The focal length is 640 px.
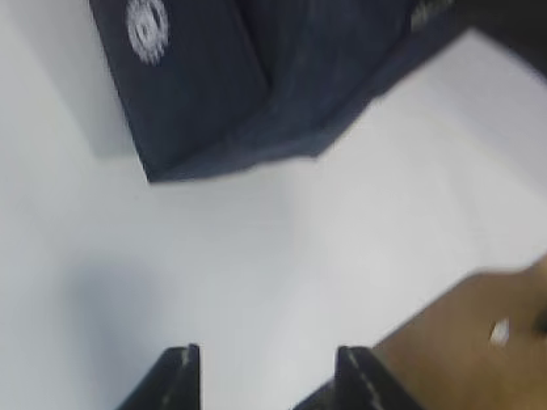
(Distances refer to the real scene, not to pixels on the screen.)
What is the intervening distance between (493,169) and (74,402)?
1.090ft

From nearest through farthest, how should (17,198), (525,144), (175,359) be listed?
(175,359) → (17,198) → (525,144)

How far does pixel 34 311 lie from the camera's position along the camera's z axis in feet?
1.175

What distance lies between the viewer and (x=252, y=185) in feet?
1.354

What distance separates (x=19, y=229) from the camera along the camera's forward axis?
14.12 inches

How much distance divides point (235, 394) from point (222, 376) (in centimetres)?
1.5

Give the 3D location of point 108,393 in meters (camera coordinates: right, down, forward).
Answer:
(-0.096, 0.109, 0.369)

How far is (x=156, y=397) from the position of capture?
9.4 centimetres

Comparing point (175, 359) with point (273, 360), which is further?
point (273, 360)

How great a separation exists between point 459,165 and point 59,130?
27.8cm

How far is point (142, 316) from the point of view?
1.247ft

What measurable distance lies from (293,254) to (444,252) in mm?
117

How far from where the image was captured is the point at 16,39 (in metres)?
0.367

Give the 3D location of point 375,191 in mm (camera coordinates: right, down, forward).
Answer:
(70, -9, 446)

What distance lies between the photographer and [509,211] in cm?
48.7

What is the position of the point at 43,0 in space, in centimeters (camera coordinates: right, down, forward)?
(-13.2, -11.8, 37.4)

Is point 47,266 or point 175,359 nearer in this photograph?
point 175,359

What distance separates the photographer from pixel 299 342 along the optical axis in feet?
1.364

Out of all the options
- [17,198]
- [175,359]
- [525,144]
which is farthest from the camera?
[525,144]

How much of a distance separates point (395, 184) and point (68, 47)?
0.757 ft

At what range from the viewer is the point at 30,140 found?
0.365 m

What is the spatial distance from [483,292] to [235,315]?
19.6 cm
